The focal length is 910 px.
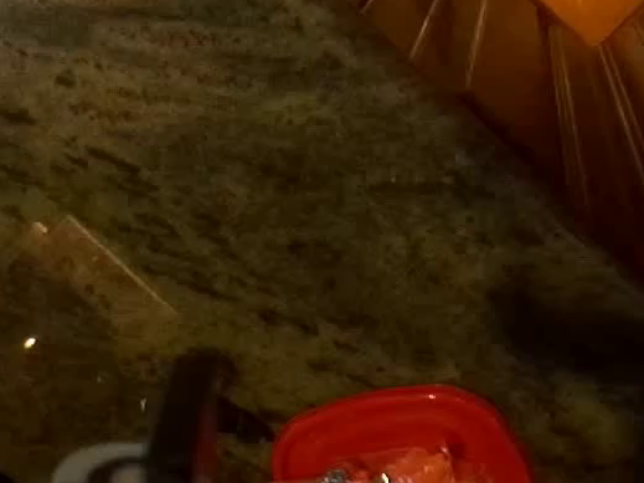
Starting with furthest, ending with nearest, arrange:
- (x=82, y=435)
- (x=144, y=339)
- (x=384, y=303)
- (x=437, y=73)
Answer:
(x=82, y=435) → (x=144, y=339) → (x=384, y=303) → (x=437, y=73)

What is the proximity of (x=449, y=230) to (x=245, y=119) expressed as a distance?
0.12 meters

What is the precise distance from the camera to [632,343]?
499 mm

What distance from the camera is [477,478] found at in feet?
1.75

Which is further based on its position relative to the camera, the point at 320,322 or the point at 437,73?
the point at 320,322

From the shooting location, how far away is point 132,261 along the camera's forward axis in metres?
0.54

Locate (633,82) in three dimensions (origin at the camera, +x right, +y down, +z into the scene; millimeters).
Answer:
(150, -76, 452)

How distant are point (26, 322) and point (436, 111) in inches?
11.59

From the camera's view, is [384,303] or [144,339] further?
[144,339]

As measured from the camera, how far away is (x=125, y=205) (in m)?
0.52

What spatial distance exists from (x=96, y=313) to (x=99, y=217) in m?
0.07

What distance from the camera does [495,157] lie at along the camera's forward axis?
1.544 ft

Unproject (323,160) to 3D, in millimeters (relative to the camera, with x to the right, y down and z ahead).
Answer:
(0, -43, 488)

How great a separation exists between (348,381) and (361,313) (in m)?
0.05

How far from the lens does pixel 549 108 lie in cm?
46.4

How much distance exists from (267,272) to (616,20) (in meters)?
0.22

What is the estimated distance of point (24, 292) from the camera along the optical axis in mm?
566

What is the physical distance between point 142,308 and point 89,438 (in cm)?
11.8

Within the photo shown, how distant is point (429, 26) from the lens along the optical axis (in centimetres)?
45.9

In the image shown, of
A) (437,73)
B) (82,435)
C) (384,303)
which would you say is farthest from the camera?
(82,435)

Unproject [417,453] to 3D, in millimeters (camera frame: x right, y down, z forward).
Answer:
(56, 126, 534)

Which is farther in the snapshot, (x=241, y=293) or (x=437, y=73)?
(x=241, y=293)

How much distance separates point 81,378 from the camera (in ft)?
1.92
